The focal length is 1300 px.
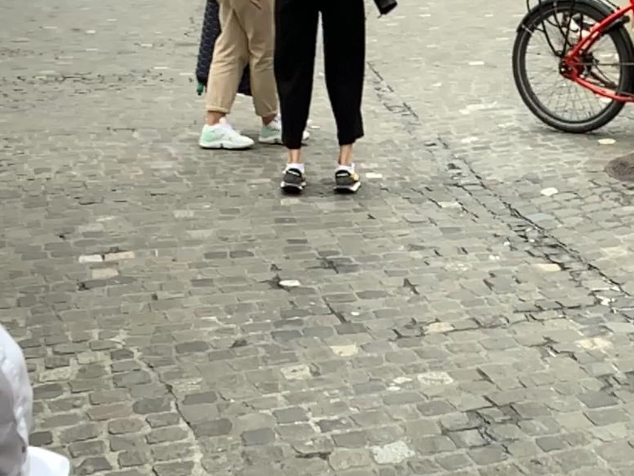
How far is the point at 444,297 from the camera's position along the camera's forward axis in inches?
168

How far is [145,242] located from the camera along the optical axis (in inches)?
193

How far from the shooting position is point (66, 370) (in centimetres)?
374

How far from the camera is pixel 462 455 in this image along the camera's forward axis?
3144 mm

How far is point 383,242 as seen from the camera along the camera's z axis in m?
4.85

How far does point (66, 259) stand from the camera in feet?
15.5

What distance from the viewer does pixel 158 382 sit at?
3.64m
